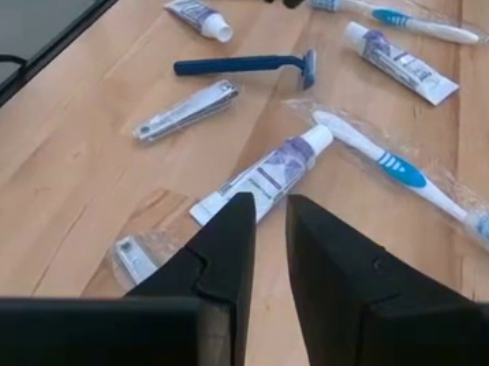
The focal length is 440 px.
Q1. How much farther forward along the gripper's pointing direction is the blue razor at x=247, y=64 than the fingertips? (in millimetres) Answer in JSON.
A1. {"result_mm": 260}

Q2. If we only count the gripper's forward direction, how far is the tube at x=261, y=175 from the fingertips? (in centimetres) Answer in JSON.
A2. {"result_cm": 14.9}

